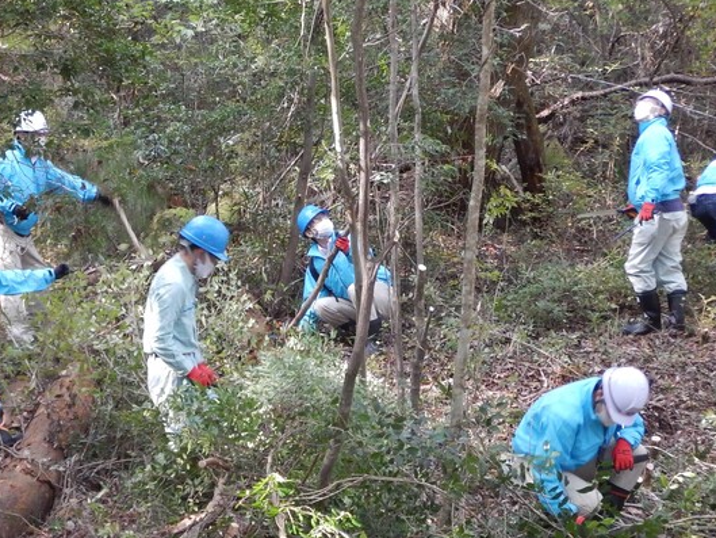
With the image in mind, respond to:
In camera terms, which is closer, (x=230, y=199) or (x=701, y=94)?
(x=230, y=199)

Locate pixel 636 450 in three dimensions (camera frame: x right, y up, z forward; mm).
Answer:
(1460, -957, 6115)

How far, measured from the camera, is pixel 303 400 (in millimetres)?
6165

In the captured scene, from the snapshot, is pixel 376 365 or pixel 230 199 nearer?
pixel 376 365

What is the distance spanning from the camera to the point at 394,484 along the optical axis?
5.61 m

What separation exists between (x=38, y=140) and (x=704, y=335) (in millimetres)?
5332

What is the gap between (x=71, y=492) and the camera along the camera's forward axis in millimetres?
6557

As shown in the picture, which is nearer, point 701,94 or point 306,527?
point 306,527

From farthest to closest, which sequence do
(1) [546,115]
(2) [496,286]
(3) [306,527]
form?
1. (1) [546,115]
2. (2) [496,286]
3. (3) [306,527]

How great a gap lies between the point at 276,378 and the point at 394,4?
244 cm

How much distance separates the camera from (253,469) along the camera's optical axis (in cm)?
567

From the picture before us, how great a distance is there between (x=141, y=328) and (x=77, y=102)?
190cm

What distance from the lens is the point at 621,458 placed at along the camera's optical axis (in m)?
5.91

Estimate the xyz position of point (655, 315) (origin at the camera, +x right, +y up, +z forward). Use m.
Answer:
(2.36, -0.37, 9.29)

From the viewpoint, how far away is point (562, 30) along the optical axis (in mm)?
12904

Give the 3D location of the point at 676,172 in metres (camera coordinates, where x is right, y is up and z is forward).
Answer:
(2.44, 0.74, 9.02)

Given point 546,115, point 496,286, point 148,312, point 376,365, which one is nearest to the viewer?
point 148,312

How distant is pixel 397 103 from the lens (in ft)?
23.4

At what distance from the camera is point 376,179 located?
25.4 feet

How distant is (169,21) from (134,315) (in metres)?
3.68

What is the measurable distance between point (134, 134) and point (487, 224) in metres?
3.43

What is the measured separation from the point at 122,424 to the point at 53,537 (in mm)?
789

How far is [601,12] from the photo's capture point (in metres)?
12.8
